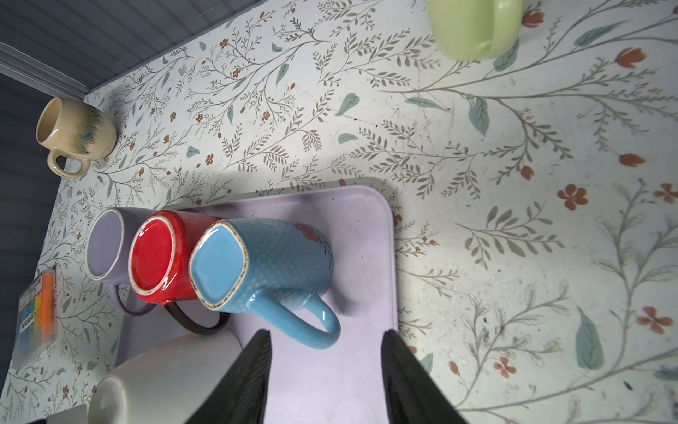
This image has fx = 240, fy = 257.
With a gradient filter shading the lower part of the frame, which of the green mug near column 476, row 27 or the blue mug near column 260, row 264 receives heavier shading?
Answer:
The blue mug
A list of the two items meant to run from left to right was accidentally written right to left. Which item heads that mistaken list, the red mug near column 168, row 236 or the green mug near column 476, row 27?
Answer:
The green mug
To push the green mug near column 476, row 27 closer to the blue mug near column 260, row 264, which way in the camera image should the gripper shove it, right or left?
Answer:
Left
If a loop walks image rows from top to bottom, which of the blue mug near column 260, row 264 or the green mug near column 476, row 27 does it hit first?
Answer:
The green mug
